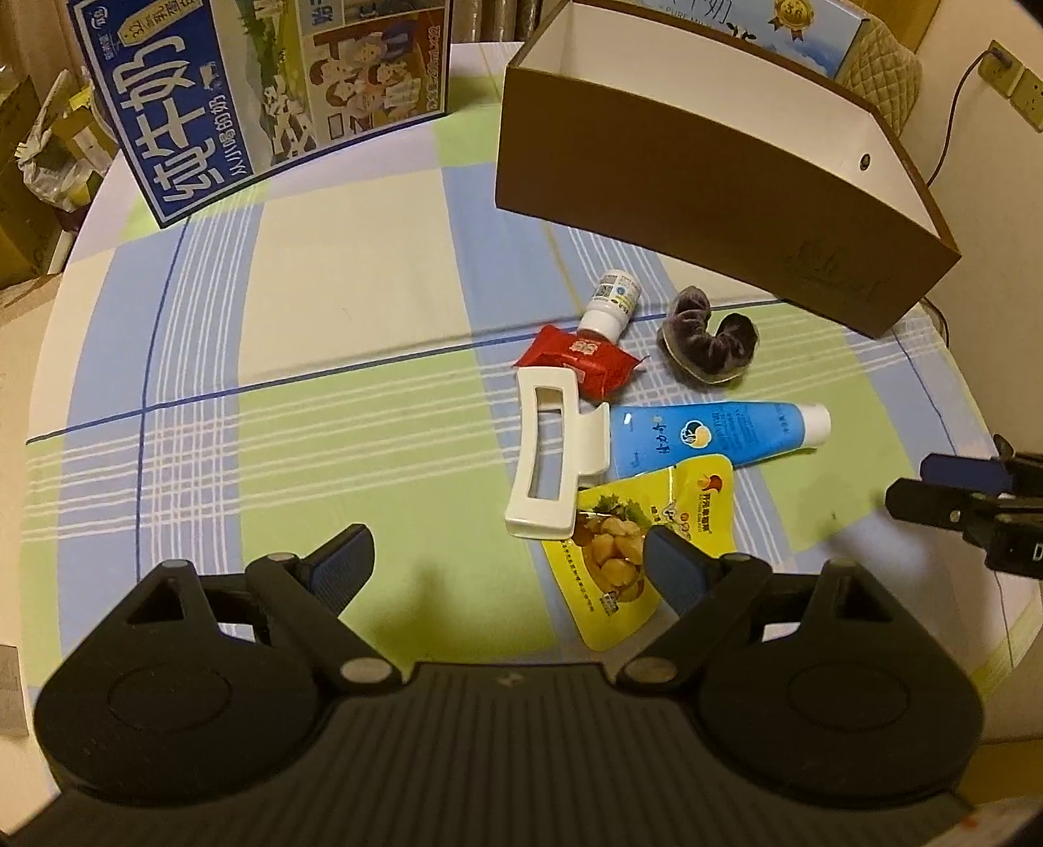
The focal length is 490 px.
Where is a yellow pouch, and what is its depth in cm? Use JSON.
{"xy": [599, 571], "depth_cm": 21.5}
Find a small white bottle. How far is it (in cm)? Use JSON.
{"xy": [610, 310], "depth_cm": 27.5}
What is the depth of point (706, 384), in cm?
28.8
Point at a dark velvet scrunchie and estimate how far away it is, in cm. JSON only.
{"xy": [718, 357], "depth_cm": 25.9}
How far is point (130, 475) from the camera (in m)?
0.224
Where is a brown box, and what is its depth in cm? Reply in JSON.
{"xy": [646, 128], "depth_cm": 24.1}
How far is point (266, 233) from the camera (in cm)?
30.6
